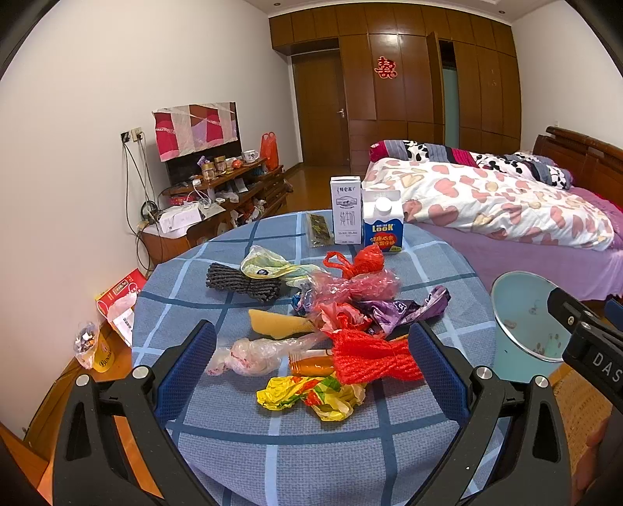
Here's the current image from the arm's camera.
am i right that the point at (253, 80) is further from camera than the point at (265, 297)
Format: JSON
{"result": true}

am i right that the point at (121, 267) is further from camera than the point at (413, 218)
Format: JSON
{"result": true}

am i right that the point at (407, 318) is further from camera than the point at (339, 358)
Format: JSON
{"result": true}

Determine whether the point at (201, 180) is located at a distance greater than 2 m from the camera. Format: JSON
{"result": false}

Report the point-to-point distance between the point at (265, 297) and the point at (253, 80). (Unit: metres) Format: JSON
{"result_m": 3.030}

